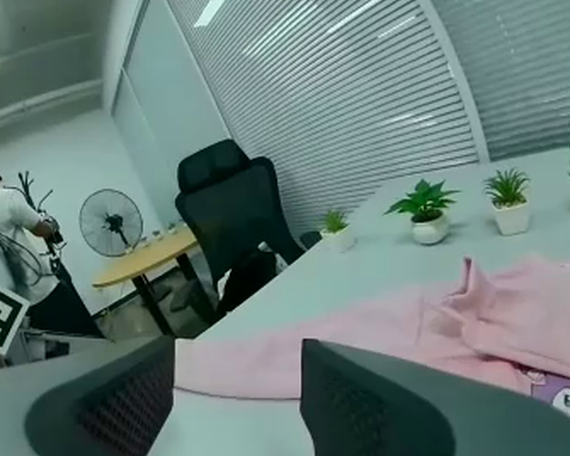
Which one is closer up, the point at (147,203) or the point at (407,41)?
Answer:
the point at (407,41)
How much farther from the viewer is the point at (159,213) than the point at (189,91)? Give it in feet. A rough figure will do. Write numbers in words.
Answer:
five feet
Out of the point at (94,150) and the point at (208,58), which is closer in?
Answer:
the point at (208,58)
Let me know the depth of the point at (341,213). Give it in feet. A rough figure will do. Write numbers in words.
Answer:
four feet
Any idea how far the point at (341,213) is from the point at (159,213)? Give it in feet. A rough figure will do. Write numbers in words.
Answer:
eight feet
